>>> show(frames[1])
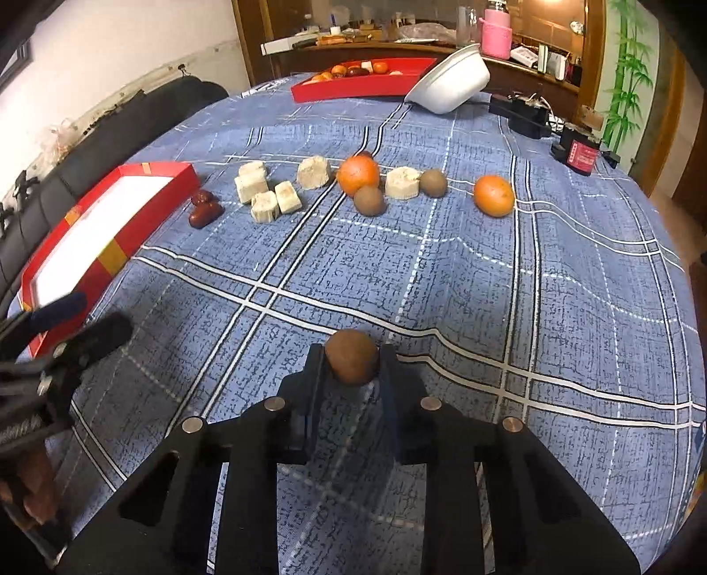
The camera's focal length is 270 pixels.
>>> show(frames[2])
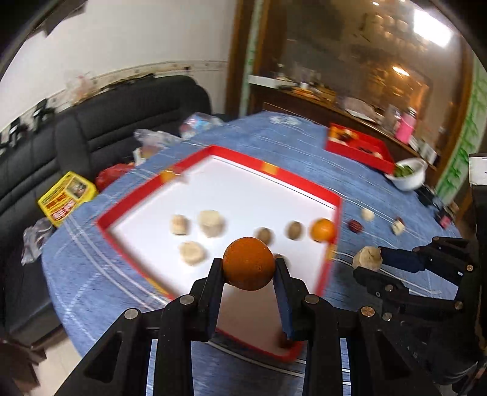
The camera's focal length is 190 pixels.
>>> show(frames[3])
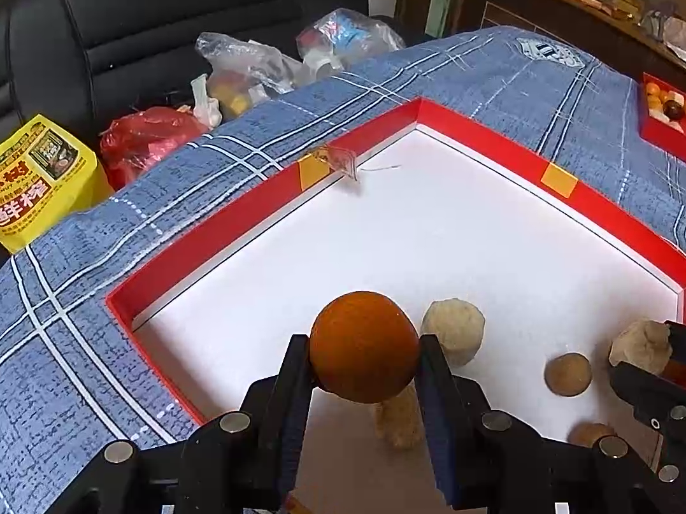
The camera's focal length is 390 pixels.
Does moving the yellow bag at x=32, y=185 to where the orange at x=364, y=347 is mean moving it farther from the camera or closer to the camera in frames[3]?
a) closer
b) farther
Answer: a
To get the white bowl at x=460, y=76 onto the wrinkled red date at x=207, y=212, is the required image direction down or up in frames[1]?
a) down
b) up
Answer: a
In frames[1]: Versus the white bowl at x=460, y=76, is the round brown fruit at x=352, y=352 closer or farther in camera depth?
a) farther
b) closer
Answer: b
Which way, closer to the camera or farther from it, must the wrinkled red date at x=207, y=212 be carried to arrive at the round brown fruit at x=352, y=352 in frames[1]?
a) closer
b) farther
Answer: a
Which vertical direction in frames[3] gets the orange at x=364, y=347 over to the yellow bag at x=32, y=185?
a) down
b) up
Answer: b
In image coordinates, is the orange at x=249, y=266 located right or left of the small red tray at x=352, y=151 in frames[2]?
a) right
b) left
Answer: b
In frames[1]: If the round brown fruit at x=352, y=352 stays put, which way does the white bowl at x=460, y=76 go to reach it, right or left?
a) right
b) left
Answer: b
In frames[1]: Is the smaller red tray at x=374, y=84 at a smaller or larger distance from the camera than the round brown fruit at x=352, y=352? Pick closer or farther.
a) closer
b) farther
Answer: b
